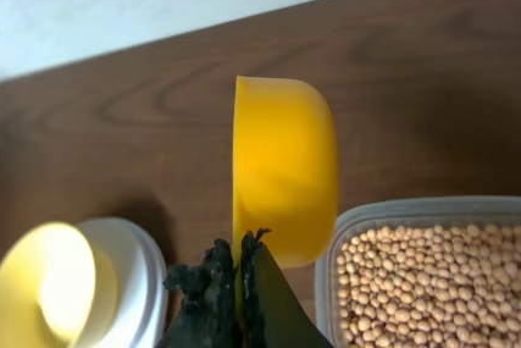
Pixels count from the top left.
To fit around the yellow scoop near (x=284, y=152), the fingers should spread 3.1 centimeters.
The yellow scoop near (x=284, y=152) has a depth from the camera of 11.1 centimeters.
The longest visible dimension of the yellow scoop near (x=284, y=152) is 5.7 centimeters.
